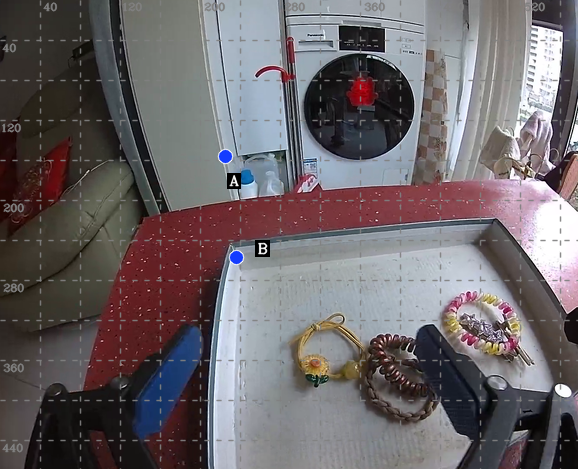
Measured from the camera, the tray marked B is 24.7 cm away.
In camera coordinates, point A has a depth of 86.7 cm.
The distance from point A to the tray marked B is 70.4 cm.
